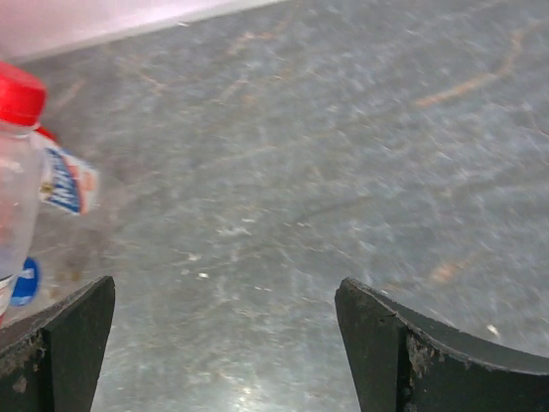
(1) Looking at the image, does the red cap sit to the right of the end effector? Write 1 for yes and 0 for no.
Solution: 0
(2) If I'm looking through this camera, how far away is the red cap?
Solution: About 17.3 centimetres
